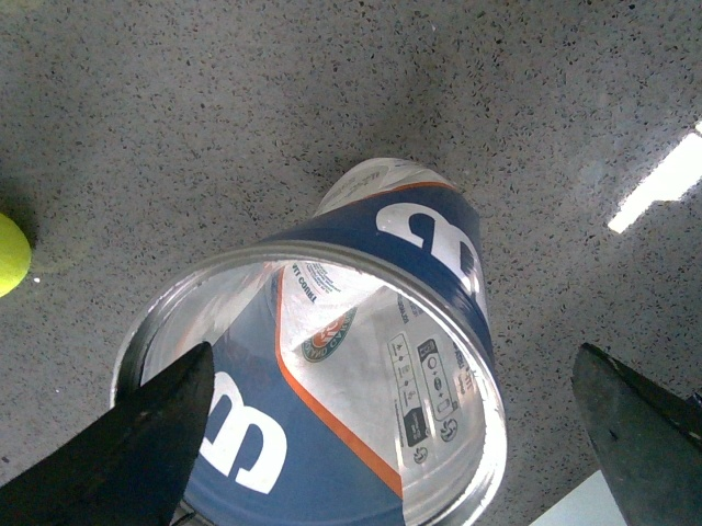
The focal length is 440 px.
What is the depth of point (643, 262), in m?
0.27
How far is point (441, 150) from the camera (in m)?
0.26
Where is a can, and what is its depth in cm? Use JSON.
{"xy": [357, 411], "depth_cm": 14.2}
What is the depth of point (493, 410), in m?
0.09
